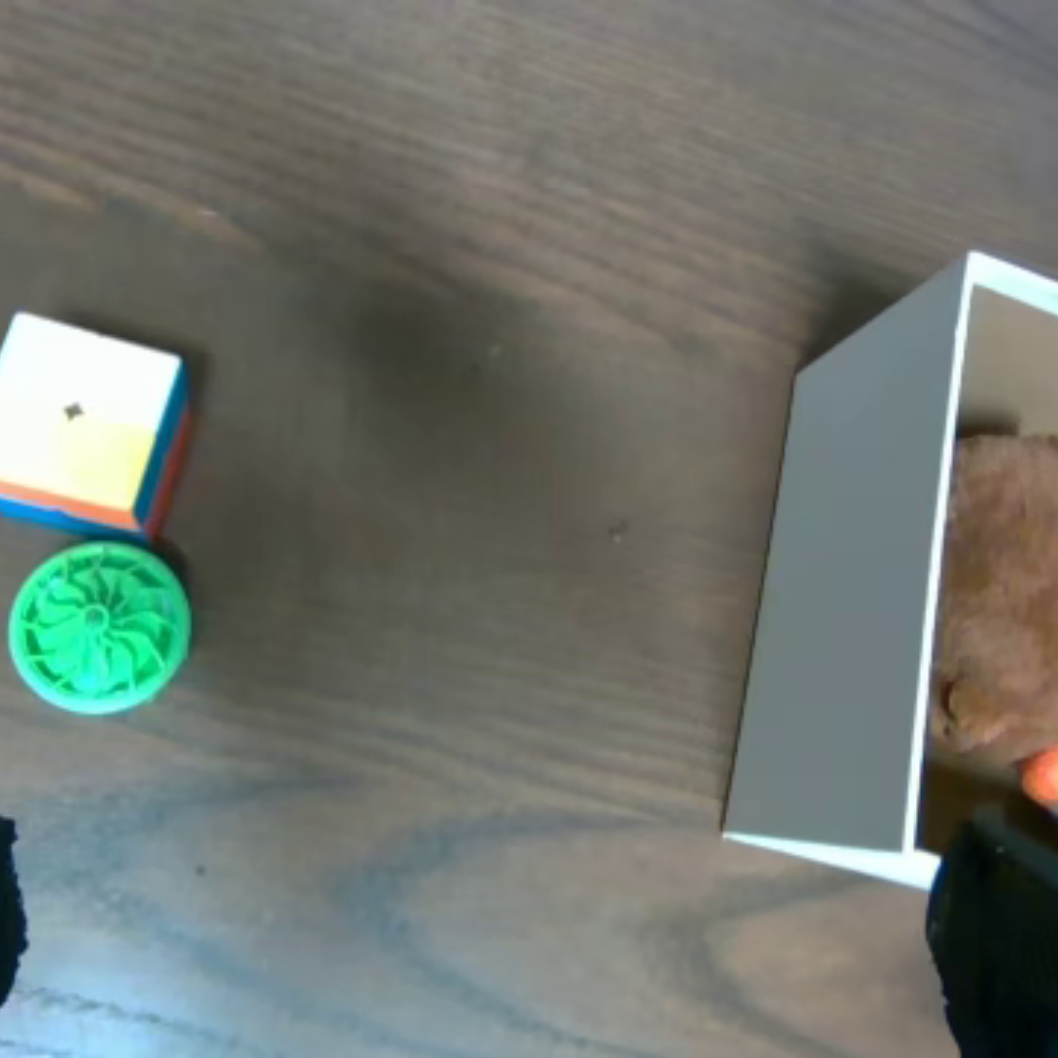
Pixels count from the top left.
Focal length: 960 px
Q: Report the depth value at the green disc. Report lengths in metres.
A: 0.282 metres
Q: I'm about to grab the green disc. How wide is it (metres)?
A: 0.051 metres
Q: how far away is the small colour cube located at x=74, y=445 from the green disc located at x=98, y=630
Report lengths in metres.
A: 0.055 metres
Q: What's the range from the camera to the small colour cube (metres)?
A: 0.271 metres
